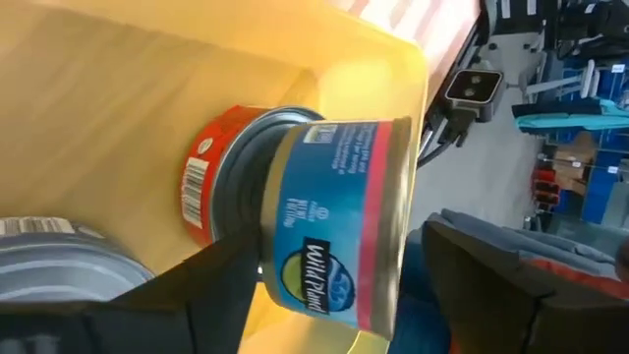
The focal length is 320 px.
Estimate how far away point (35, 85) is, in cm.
10.5
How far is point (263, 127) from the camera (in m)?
0.133
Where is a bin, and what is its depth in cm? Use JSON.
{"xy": [123, 69], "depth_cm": 12.2}
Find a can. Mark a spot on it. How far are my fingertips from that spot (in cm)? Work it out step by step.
Where the fingertips would meet: at (346, 236), depth ≈ 11.0 cm
Can: at (335, 207), depth ≈ 9.7 cm
Forward = object depth − fingertip depth = 9.7 − 11.0 = -1.3 cm
Right of the fingertips ≈ -0.4 cm
Down from the fingertips ≈ -1.1 cm
Distance = √(forward² + right² + down²) = √((-1.3)² + (-0.4)² + (-1.1)²) = 1.7 cm
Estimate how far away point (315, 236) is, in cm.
9.9
